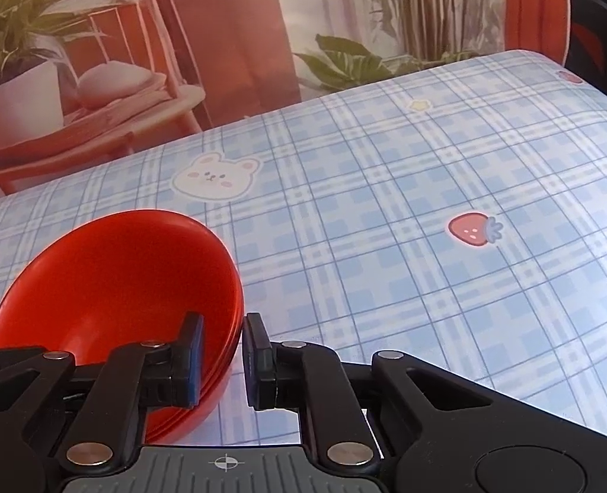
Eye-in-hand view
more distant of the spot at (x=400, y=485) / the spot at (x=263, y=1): The spot at (x=263, y=1)
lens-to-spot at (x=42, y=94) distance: 43.3 cm
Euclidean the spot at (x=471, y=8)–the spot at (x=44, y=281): 54.5 cm
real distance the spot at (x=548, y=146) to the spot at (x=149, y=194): 29.3 cm
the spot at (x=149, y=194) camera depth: 31.2 cm
